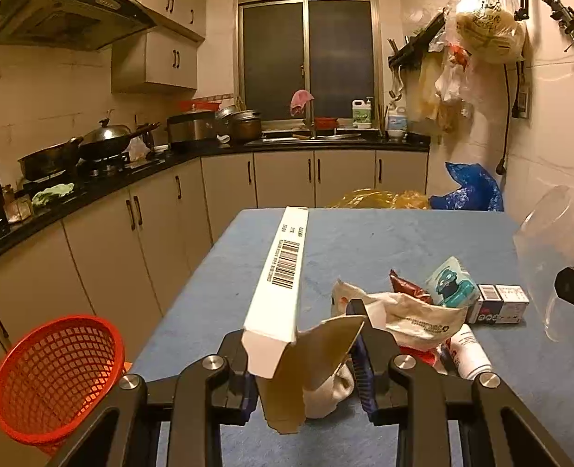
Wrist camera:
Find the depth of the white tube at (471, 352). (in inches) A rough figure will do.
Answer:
8 inches
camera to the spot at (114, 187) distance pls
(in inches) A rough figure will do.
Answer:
37 inches
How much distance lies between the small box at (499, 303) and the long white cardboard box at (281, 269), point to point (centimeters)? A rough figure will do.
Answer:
28 centimeters
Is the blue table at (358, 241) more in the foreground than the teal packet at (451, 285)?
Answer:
nope
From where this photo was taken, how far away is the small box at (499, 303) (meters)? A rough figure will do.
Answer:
0.25 meters
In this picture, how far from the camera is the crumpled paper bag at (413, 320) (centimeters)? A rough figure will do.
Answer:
22 centimeters
